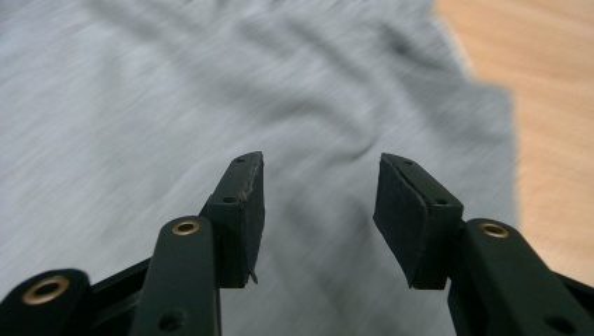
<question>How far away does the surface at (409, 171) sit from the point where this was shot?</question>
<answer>~3.5 inches</answer>
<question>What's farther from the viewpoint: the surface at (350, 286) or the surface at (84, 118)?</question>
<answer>The surface at (84, 118)</answer>
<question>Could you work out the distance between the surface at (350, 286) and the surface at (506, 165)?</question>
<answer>~3.6 inches</answer>
